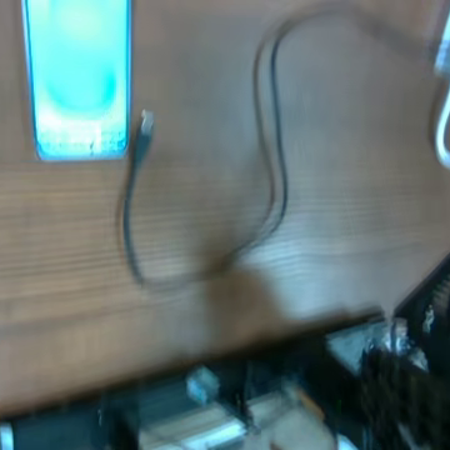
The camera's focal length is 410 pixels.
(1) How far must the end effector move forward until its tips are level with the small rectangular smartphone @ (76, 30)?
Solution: 9.6 inches.
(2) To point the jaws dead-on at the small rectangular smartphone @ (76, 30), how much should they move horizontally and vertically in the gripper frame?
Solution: 2.9 inches left; 2.8 inches up.
